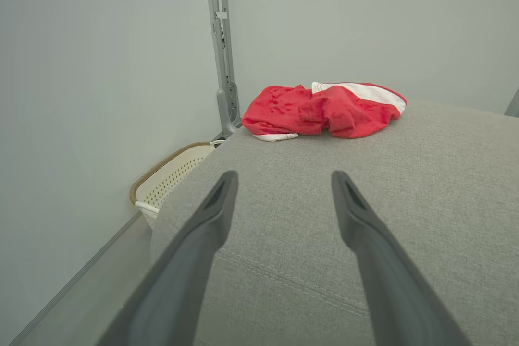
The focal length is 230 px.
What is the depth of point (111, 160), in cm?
51.0
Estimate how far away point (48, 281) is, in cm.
41.6
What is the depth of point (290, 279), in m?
0.217
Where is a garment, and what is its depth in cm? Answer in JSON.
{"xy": [352, 108], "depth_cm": 33.6}
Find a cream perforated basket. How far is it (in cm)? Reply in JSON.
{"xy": [149, 191], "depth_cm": 60.5}
